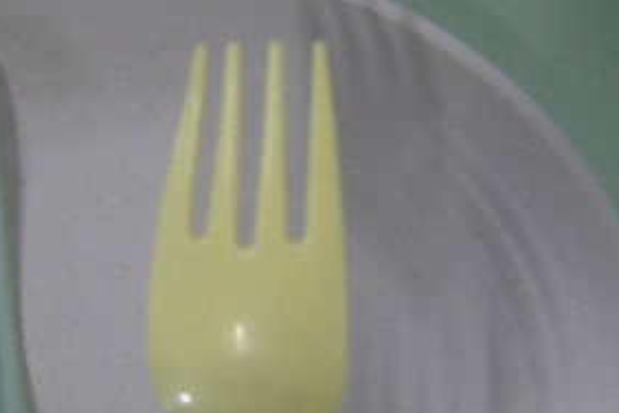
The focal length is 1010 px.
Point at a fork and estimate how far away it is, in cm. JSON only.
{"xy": [246, 313], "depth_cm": 14.8}
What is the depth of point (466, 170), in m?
0.202
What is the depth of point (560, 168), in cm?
18.5
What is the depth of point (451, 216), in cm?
20.5
